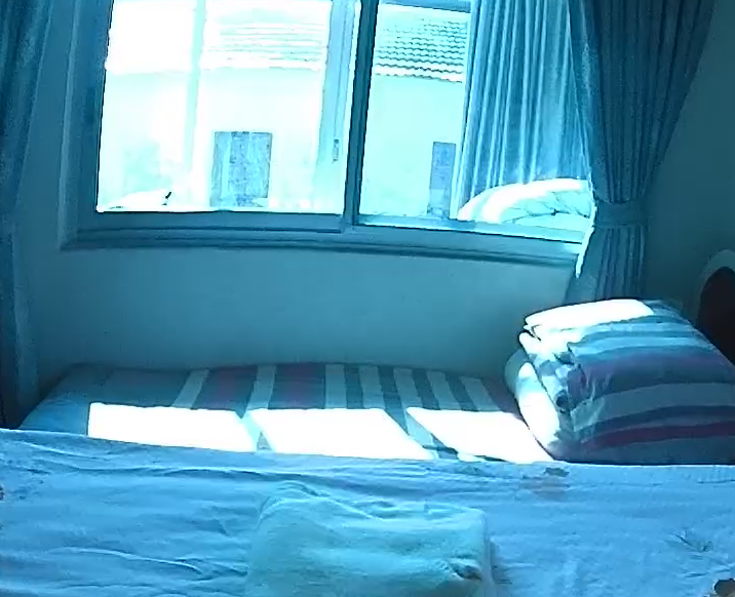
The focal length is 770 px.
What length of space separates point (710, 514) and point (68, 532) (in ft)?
2.23

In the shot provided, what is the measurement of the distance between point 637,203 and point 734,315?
45.6 centimetres

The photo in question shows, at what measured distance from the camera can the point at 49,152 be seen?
89.22 inches

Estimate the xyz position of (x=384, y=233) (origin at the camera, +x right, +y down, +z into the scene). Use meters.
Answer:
(0.050, -0.203, 2.384)

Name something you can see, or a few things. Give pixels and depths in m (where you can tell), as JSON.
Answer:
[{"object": "window", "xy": [331, 35]}, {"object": "striped sheet", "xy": [310, 404], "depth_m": 2.061}, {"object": "folded striped quilt", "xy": [639, 384], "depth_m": 1.674}]

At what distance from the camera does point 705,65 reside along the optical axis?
2251 mm

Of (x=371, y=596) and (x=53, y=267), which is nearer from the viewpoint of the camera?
(x=371, y=596)

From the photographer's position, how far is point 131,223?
7.817ft

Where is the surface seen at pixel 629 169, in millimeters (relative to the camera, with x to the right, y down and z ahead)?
(793, -425, 2270)

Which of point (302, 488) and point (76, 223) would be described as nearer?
point (302, 488)

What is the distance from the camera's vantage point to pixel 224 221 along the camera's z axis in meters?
2.39

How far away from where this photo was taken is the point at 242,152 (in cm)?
244.4

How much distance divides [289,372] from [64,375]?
0.72m

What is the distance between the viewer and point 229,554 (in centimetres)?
65.2

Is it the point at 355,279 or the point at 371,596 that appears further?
the point at 355,279

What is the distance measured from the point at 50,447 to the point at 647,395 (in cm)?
129.3

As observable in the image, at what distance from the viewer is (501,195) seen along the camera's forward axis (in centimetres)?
247.7

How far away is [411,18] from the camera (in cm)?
237.1
